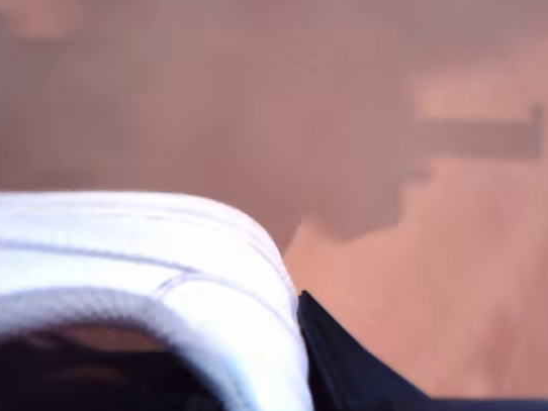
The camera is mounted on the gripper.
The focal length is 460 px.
Depth of the point at (466, 55) from the viewer?
Options: 11.3 cm | 18.2 cm

18.2 cm

Depth of the point at (503, 142) from the viewer?
Options: 48.8 cm | 18.3 cm | 79.6 cm | 29.9 cm

18.3 cm

Depth of the point at (333, 252) from the viewer?
Options: 92.4 cm | 43.1 cm | 9.4 cm | 20.1 cm

20.1 cm

Depth of the point at (350, 308) from the viewer?
Options: 20.2 cm | 38.0 cm | 133.6 cm | 71.2 cm

20.2 cm

Depth of the point at (416, 240) from the viewer?
Options: 19.4 cm | 10.1 cm

19.4 cm

Depth of the point at (314, 148) from the viewer?
Options: 19.8 cm | 9.3 cm | 42.2 cm

19.8 cm

Q: distance between the point at (333, 252) and the point at (466, 55)?
Options: 2.1 cm | 4.5 cm | 1.0 cm | 9.6 cm

9.6 cm

